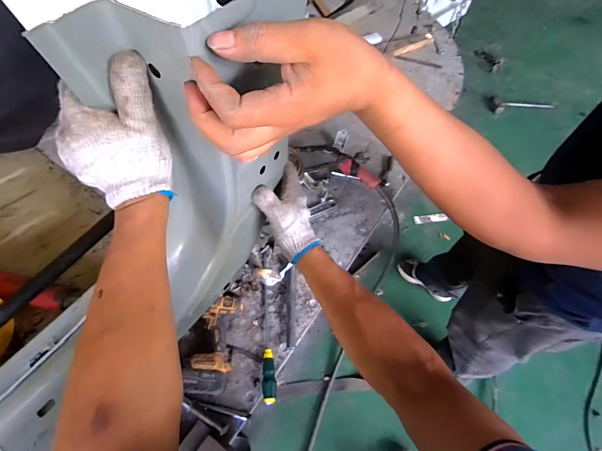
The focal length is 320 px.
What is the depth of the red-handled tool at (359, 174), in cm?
114.7
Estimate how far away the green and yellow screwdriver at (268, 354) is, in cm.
87.3
